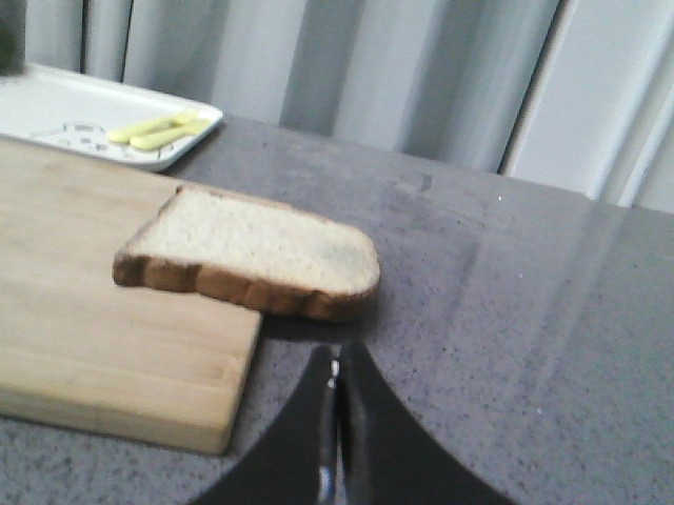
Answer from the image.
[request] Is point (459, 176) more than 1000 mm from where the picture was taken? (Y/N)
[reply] N.
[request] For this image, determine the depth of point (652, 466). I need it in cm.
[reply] It's about 25 cm away.
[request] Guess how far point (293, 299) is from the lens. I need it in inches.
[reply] That's 11 in.
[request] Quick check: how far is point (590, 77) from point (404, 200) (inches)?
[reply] Just about 13 in.
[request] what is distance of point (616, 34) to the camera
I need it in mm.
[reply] 669 mm.
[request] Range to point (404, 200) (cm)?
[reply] It's about 56 cm away.
